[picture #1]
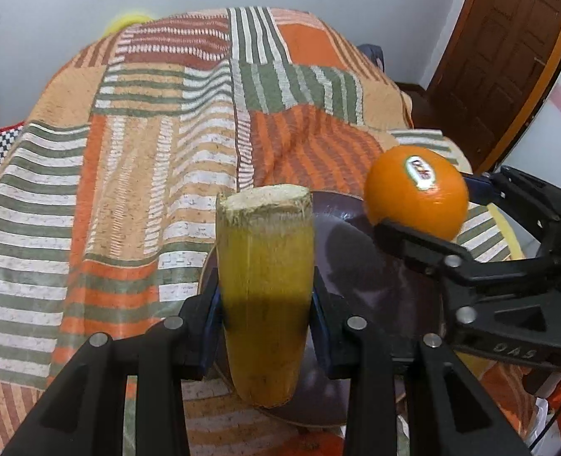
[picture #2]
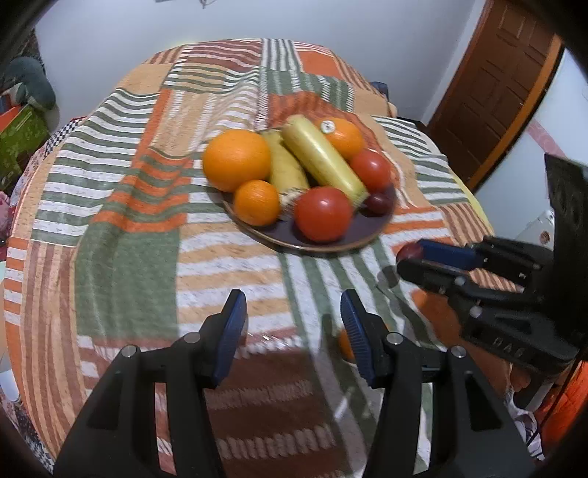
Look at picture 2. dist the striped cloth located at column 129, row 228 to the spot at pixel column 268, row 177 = 14.3 cm
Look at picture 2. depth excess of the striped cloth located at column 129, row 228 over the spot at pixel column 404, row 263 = 2.8 cm
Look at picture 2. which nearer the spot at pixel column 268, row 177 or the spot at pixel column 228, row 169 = the spot at pixel column 228, row 169
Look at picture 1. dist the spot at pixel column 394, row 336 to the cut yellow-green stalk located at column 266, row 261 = 5.2 cm
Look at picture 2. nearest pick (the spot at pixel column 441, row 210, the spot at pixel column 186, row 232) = the spot at pixel column 186, row 232
